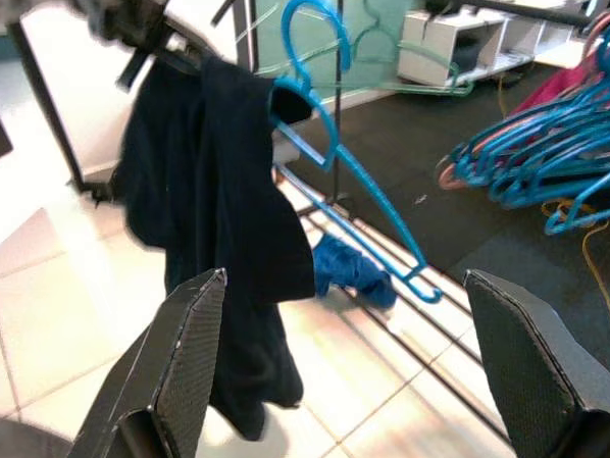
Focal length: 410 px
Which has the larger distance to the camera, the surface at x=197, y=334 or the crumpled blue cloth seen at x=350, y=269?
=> the crumpled blue cloth seen at x=350, y=269
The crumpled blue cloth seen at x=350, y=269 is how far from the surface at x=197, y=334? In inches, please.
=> approximately 41.1 inches
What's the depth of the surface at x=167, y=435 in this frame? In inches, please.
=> approximately 2.8 inches
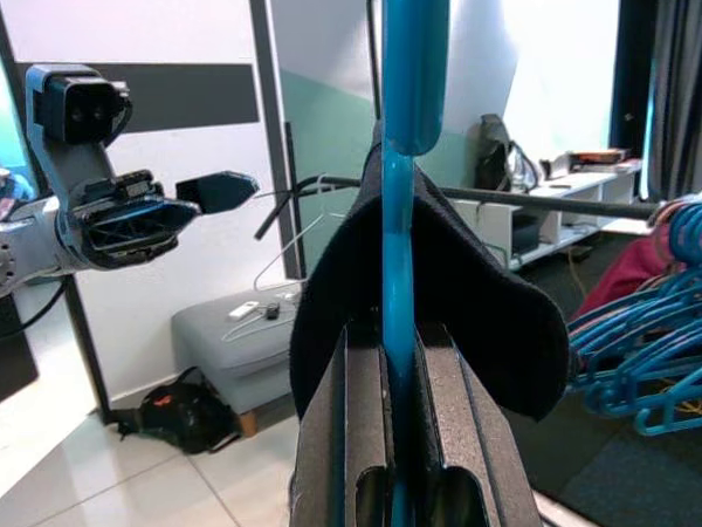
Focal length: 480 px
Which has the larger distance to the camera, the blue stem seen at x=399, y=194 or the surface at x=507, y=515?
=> the blue stem seen at x=399, y=194
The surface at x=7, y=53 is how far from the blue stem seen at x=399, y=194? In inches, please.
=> approximately 48.9 inches
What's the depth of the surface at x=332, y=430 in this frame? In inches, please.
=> approximately 2.7 inches
